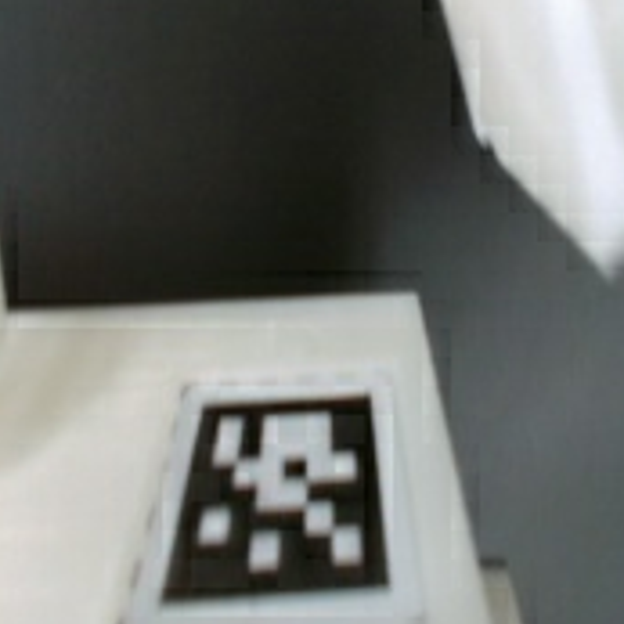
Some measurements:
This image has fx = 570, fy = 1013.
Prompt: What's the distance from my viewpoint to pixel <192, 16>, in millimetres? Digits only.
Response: 97

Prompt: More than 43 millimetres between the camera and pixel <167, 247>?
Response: Yes.

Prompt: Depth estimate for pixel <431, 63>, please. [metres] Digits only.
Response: 0.099

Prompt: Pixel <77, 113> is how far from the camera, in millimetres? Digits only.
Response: 99

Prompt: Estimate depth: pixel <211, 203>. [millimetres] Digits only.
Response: 103

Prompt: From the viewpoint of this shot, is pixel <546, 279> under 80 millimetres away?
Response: No.

